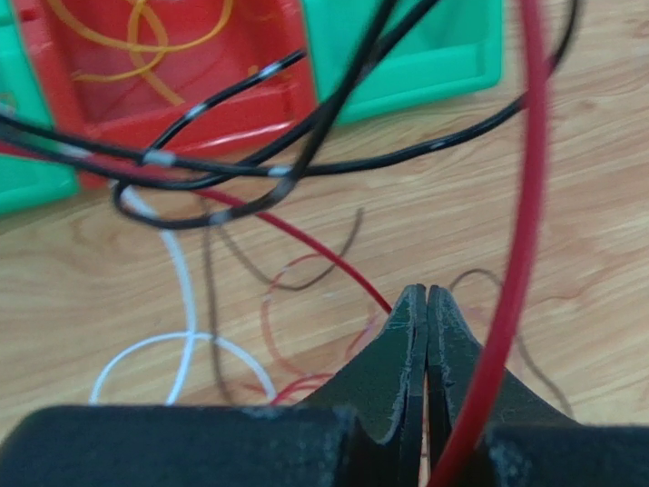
The 3D distance between point (33, 254) and point (23, 354) comes to 4.9 cm.
The distance from the camera to point (307, 91) is 31.4 cm.
Along the camera's viewing axis, point (33, 254) is 31.3 cm out.
The range from the camera to point (192, 147) is 30.9 cm.
The distance of point (193, 277) from point (10, 262) is about 8.4 cm.
The distance between the lens and point (38, 324) is 30.0 cm.
The depth of point (10, 262) is 31.1 cm.
